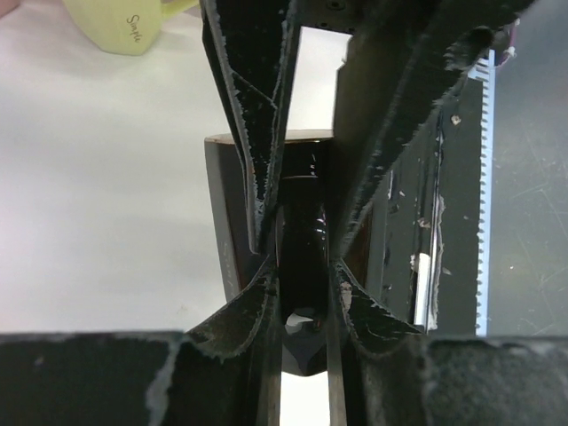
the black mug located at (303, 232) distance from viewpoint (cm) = 11.7
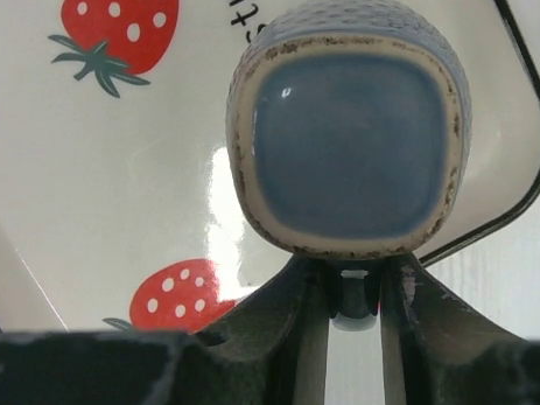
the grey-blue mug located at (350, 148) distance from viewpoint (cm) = 8.8
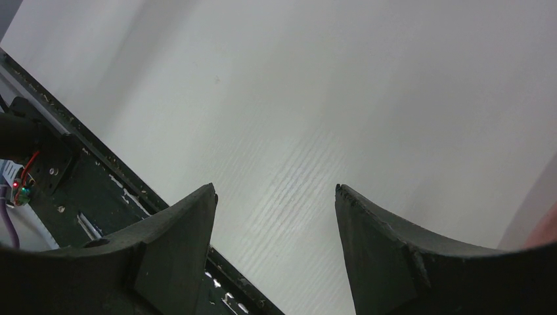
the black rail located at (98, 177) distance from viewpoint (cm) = 35.3
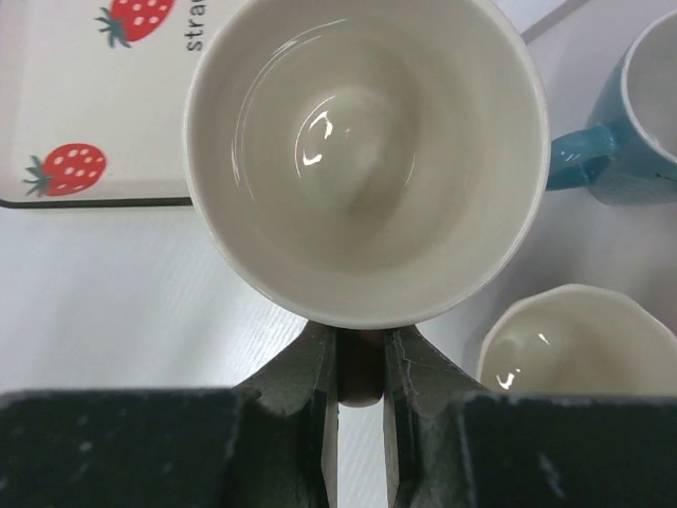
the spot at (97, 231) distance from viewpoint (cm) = 34.0
